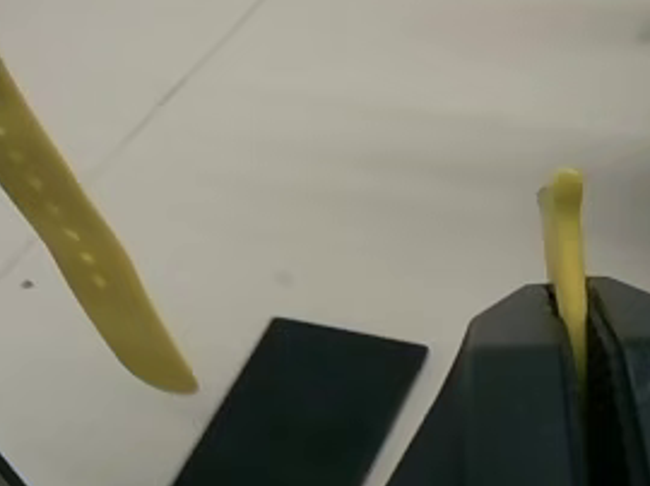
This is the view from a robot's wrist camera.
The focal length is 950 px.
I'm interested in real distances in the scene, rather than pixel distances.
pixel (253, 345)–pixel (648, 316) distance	25 cm
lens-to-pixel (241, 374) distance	31 cm
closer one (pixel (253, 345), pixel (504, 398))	Pixel (504, 398)
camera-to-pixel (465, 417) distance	7 cm
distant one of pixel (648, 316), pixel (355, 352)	Pixel (355, 352)
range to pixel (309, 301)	33 cm
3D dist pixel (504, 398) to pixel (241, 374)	25 cm
